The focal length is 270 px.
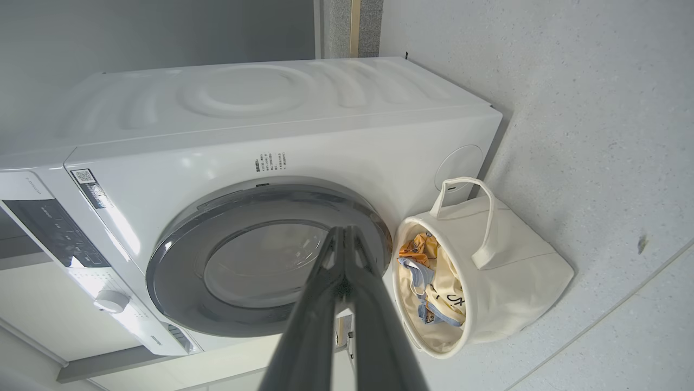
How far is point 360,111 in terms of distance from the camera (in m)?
0.487

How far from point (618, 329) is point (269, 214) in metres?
0.561

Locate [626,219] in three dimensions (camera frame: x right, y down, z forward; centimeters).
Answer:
(39.1, 3.5, 35.7)

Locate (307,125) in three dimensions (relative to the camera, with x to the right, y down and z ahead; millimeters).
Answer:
(-59, -110, 432)

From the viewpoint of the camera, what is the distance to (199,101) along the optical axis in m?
0.466

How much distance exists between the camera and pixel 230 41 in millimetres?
933

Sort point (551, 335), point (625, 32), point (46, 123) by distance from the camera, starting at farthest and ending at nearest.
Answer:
1. point (551, 335)
2. point (46, 123)
3. point (625, 32)

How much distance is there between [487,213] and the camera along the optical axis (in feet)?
1.679

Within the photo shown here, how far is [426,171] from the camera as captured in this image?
51.4 cm

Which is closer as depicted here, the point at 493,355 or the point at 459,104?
the point at 459,104

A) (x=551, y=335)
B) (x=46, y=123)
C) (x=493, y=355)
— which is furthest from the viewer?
(x=493, y=355)

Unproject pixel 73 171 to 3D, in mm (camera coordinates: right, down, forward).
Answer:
(-358, -30, 343)

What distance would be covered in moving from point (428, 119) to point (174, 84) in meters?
0.481

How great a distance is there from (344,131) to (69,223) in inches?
17.17

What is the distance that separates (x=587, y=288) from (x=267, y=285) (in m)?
0.628

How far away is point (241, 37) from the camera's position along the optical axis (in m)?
0.936

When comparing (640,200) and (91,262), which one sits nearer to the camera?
(640,200)

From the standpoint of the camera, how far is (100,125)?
0.409 meters

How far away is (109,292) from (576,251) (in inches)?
32.78

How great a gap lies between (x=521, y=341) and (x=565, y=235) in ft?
0.897

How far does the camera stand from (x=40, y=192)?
0.349 metres

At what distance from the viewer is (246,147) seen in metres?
0.396

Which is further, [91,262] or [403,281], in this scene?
[403,281]
